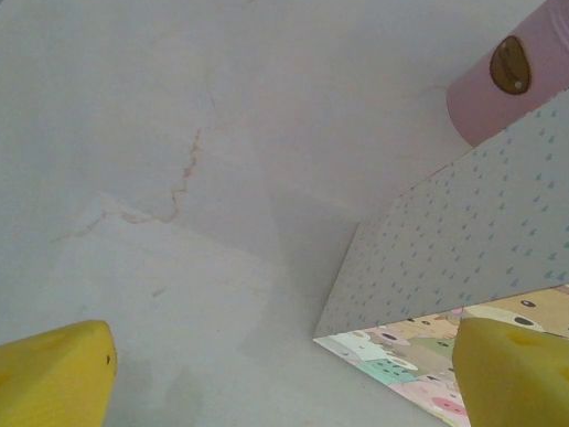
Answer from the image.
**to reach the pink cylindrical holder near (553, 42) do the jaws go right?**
yep

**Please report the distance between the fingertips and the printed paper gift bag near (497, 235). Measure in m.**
0.133

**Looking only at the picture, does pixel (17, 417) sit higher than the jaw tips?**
nope

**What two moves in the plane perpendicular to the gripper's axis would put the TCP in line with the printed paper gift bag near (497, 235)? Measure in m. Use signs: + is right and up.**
[0.093, -0.031]

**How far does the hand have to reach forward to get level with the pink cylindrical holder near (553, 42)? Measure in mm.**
295

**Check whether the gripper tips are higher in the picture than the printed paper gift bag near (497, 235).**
nope

